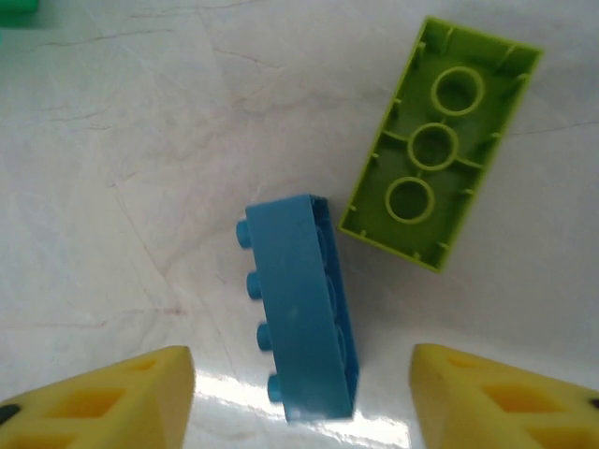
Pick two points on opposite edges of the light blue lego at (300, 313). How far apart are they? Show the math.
Real size ≈ 6.2 cm
Edges: (279, 200), (320, 419)
Size in pixels = √((320 − 279)² + (419 − 200)²) = 223 px
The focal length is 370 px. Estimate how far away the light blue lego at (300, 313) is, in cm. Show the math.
Depth = focal length × real size / size in pixels = 370 × 6.2 / 223 = 10.3 cm
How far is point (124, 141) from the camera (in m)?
0.148
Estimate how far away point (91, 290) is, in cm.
15.4
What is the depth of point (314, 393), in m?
0.101
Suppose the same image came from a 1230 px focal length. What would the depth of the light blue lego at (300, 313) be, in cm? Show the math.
Depth = focal length × real size / size in pixels = 1230 × 6.2 / 223 = 34.2 cm
